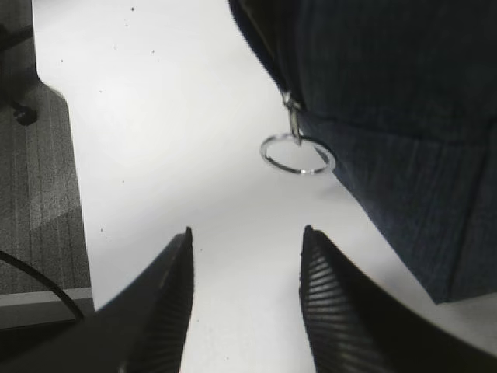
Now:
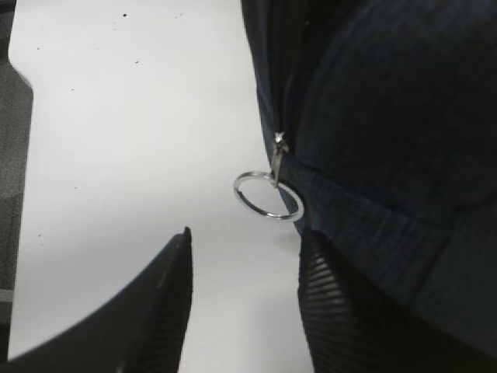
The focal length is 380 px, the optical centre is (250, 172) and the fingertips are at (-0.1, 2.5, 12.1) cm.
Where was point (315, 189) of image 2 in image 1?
[337, 138]
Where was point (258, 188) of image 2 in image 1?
[283, 150]
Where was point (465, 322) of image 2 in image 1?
out of view
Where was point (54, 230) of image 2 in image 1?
[114, 222]
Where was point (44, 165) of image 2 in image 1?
[93, 167]
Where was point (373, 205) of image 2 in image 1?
[398, 139]
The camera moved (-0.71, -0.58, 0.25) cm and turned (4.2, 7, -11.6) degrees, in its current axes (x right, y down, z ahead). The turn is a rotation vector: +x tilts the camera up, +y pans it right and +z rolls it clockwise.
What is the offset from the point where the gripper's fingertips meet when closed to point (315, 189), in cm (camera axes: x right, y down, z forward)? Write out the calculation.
Same point in image 1: (337, 138)
Lens distortion: small
With the camera's turn undone = (337, 138) rotated by (-4.2, -7, 11.6) degrees = (292, 179)
Parallax in x = 292 - 315 = -23 px
Pixels from centre = 292 - 250 = 42 px
Depth = (focal length * move right - pixels from centre * move ahead) / parallax = (380 * (-0.71) - 42 * 0.25) / (-23) = (-269.8 - 10.5) / (-23) = -280.3 / (-23) = 12.2 cm
Right of the camera = (x - centre x) * depth / focal length = (315 - 250) * 12.2 / 380 = 2.1 cm
Down from the camera = (y - centre y) * depth / focal length = (189 - 172) * 12.2 / 380 = 0.5 cm
Offset = (right, down, depth) - fingertips = (2.1, 0.5, 12.2) - (-0.1, 2.5, 12.1) = (2.2, -2.0, 0.1) cm
Between the fingers? maybe
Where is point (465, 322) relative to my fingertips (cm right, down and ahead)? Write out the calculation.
Same point in image 1: out of view, so can't triangulate
Depth by eye ~ 12.9 cm
Right of the camera = (x - centre x) * depth / focal length = (465 - 250) * 12.9 / 380 = 7.3 cm
Down from the camera = (y - centre y) * depth / focal length = (322 - 172) * 12.9 / 380 = 5.1 cm
Offset = (right, down, depth) - fingertips = (7.3, 5.1, 12.9) - (-0.1, 2.5, 12.1) = (7.4, 2.6, 0.8) cm
Between the fingers? no
